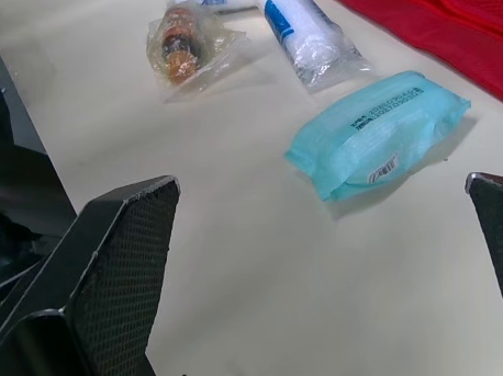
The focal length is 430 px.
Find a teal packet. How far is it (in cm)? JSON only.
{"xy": [372, 134], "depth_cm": 21.0}
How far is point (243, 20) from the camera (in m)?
0.339
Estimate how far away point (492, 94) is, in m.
0.258
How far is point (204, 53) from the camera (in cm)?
29.7
